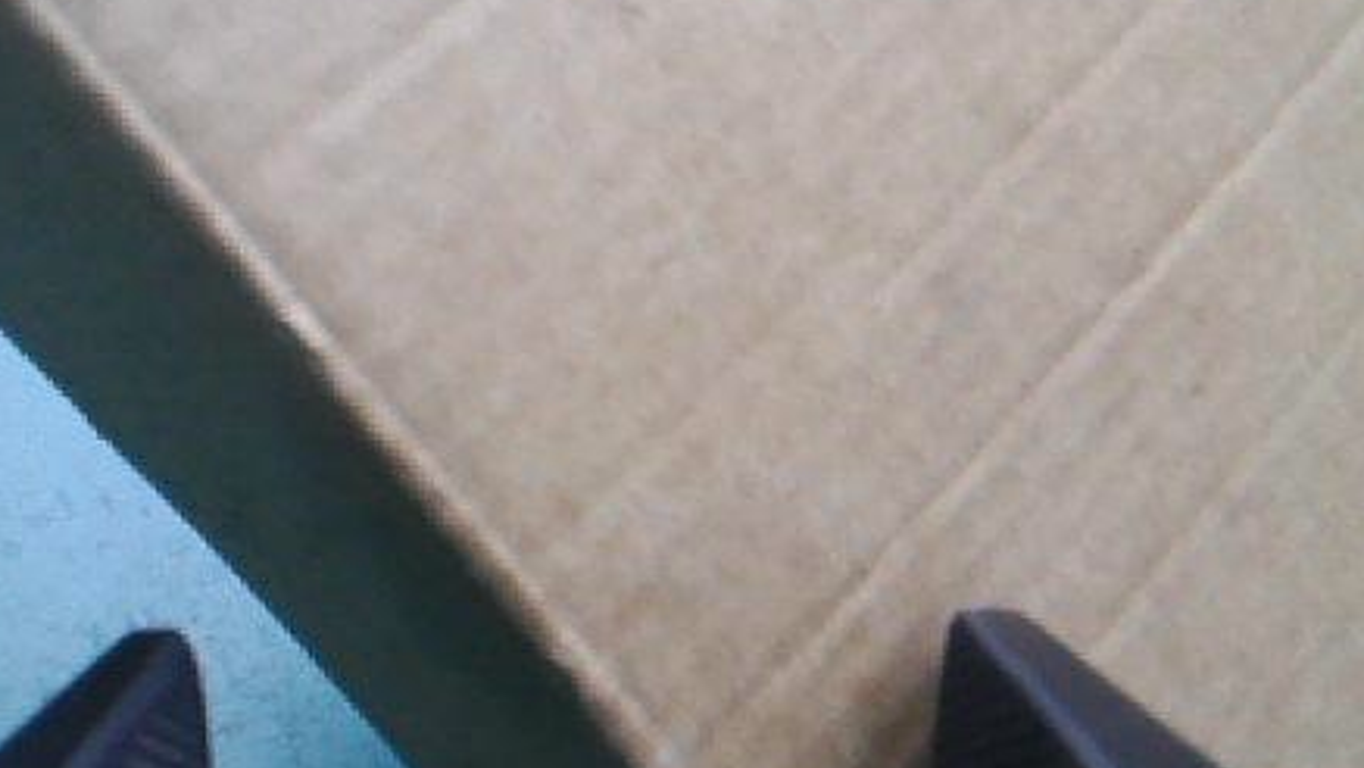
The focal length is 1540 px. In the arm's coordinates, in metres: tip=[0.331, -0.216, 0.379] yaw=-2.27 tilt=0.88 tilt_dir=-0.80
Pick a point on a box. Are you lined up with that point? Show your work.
Box: at (691, 170)
Spot straight below the gripper: (579, 728)
Offset right in the picture: about 0.007 m
Offset up in the picture: about 0.037 m
Picture right, in the arm's axes = (cos(yaw), sin(yaw)) = (cos(-2.27), sin(-2.27)) = (-0.644, -0.765)
Picture up, in the arm's axes = (-sin(yaw), cos(yaw)) = (0.765, -0.644)
Move = offset right * picture right + offset up * picture up = 0.007 * (-0.644, -0.765) + 0.037 * (0.765, -0.644) = (0.024, -0.029) m
New position = tip + move = (0.331, -0.216) + (0.024, -0.029) = (0.355, -0.245) m
Distance to move = sqrt(0.024^2 + (-0.029)^2) = 0.038 m
Lined up (within 0.02 m)? 0.038 >= 0.02, so no
